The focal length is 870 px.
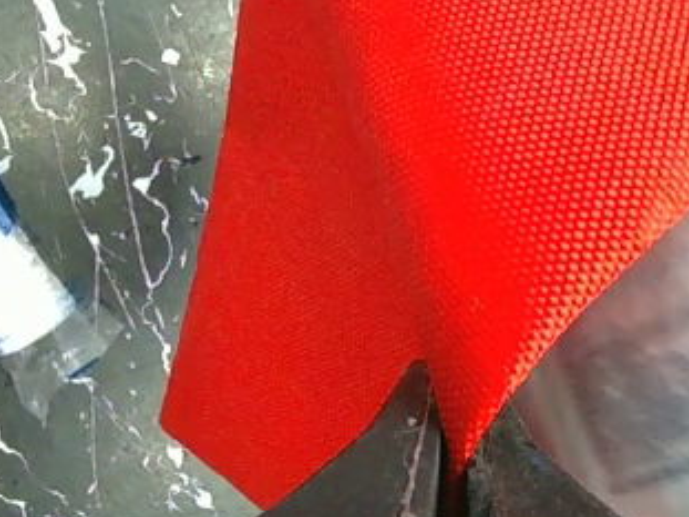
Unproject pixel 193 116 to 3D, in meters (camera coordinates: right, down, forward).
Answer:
(-0.056, -0.054, 0.344)

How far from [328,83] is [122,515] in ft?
0.812

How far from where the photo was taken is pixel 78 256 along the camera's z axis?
13.16 inches

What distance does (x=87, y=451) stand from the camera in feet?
1.119

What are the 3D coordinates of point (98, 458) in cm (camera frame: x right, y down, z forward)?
(-9.1, 7.5, 34.2)

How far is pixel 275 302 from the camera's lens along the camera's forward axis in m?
0.176

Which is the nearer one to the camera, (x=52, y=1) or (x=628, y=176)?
(x=628, y=176)

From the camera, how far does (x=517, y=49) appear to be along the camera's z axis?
0.118m

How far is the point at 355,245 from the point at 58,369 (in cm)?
19.4

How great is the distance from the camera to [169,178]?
34.3cm

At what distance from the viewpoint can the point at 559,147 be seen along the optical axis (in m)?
0.111

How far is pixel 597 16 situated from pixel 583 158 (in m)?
0.021

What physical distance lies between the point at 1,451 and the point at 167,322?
7.3 cm

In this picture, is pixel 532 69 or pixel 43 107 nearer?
pixel 532 69

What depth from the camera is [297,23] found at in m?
0.160

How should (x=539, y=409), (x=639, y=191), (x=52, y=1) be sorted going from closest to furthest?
1. (x=639, y=191)
2. (x=539, y=409)
3. (x=52, y=1)

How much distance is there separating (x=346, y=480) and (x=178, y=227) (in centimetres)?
26.2

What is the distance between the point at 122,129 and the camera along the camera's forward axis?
0.336m

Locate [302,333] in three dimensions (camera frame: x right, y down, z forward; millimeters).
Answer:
(-7, 14, 169)

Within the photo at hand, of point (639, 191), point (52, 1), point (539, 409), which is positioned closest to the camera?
point (639, 191)

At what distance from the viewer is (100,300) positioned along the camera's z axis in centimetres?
33.8

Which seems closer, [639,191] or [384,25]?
[639,191]
